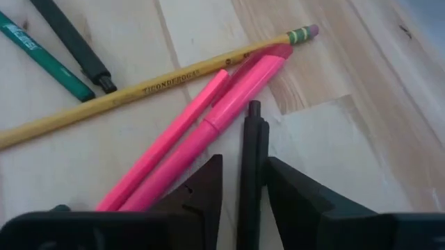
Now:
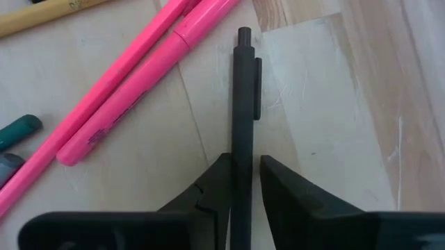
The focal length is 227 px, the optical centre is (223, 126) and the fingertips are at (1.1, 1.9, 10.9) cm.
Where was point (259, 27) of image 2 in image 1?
[279, 111]
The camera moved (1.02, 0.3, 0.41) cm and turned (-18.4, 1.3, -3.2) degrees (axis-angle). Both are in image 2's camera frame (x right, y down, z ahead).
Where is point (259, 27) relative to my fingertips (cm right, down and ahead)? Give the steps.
Match in image 1: (279, 111)
Lens distortion: small
Without the rotation = (279, 111) rotated by (18.4, -1.3, 3.2) degrees = (280, 37)
Parallax in x = 280 - 259 = 21 px
Pixels from centre = 280 - 223 = 57 px
Depth = (focal length * move right - pixels from centre * move ahead) / parallax = (227 * 1.02 - 57 * 0.41) / 21 = (231.54 - 23.37) / 21 = 208.17 / 21 = 9.9 cm
Right of the camera = (x - centre x) * depth / focal length = (259 - 223) * 9.9 / 227 = 1.6 cm
Down from the camera = (y - centre y) * depth / focal length = (27 - 126) * 9.9 / 227 = -4.3 cm
Offset = (right, down, depth) - fingertips = (1.6, -4.3, 9.9) - (1.1, 1.9, 10.9) = (0.5, -6.2, -1.0) cm
Between the fingers? no
